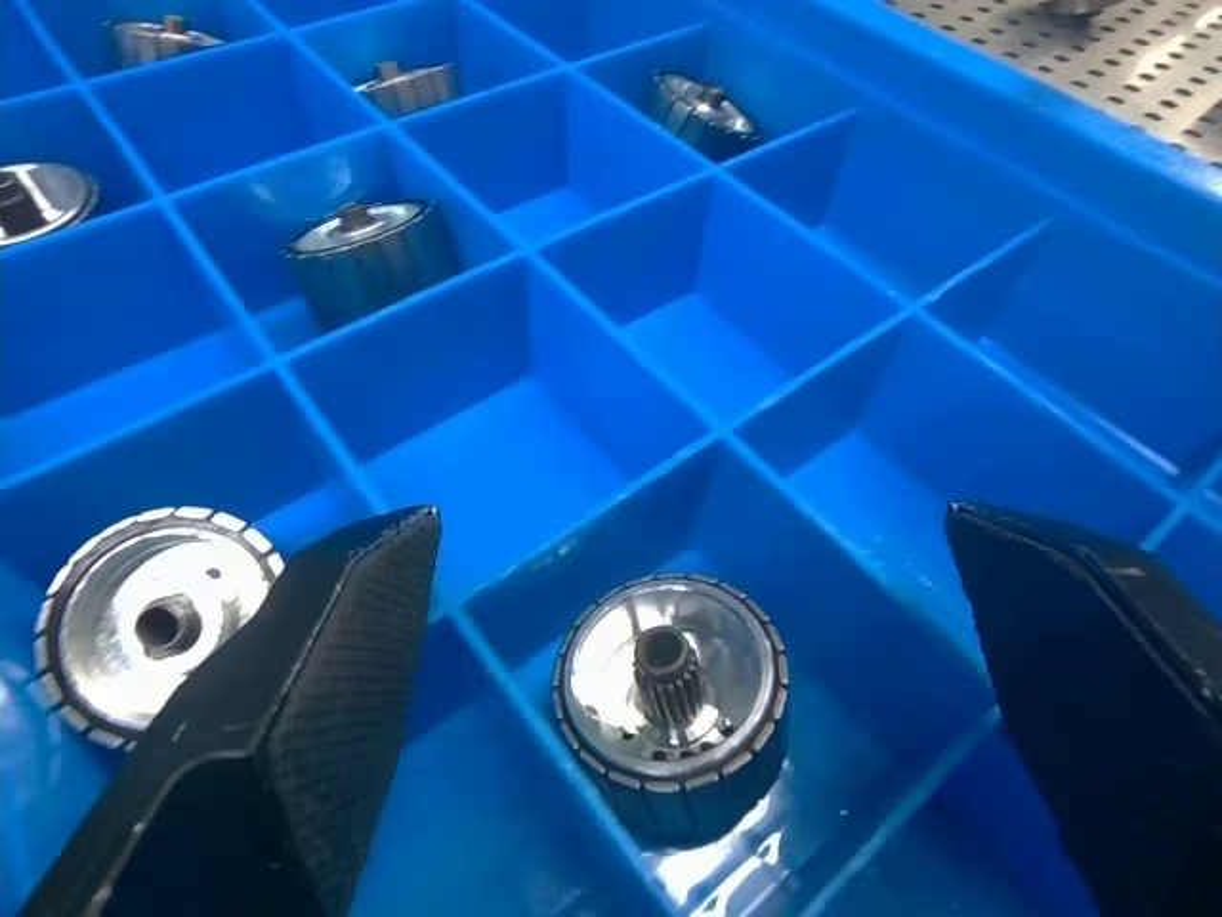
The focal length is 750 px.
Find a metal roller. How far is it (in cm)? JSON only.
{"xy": [667, 700], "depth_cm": 11.0}
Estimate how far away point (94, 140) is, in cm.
18.2
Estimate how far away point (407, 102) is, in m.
0.211
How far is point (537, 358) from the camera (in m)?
0.167
